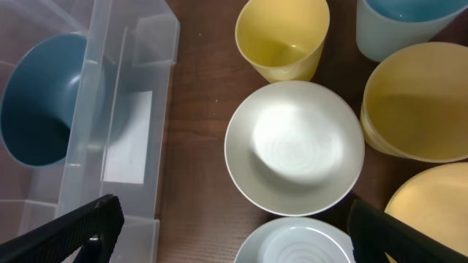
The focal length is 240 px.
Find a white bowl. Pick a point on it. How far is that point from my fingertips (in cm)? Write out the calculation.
Where the fingertips would meet: at (231, 217), depth: about 9.5 cm
White bowl: at (295, 141), depth: about 24.8 cm
Ahead = object depth - fingertip depth = 24.8 - 9.5 = 15.3 cm
Right of the fingertips: about 6.6 cm
Down from the fingertips: about -2.4 cm
Total distance = sqrt(ahead^2 + right^2 + down^2) = sqrt(15.3^2 + 6.6^2 + (-2.4)^2) = 16.8 cm
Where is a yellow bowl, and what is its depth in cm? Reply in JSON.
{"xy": [428, 204], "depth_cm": 20.1}
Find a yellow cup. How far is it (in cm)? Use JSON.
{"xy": [281, 25], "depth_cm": 23.8}
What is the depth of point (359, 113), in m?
0.235
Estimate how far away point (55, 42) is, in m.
0.320
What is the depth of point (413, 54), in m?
0.159
